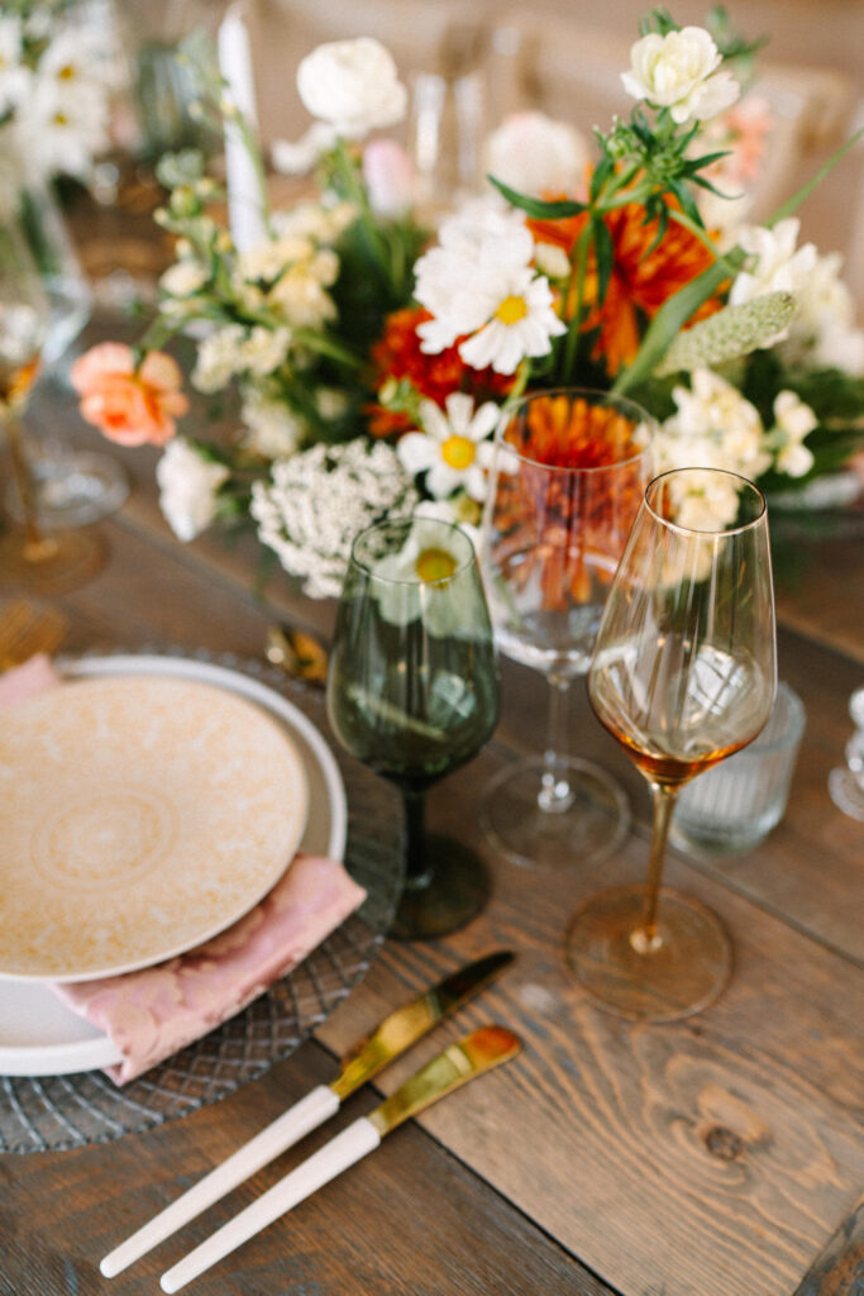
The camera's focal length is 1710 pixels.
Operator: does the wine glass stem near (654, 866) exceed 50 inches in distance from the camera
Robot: no
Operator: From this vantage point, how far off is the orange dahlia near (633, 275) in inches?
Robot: ~32.8 inches
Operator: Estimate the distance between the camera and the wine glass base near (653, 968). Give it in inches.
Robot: ~31.0 inches
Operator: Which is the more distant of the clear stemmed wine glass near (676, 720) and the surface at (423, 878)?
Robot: the surface at (423, 878)
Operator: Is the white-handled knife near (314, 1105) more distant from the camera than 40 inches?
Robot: no
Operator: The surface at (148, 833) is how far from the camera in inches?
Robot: ~30.5 inches
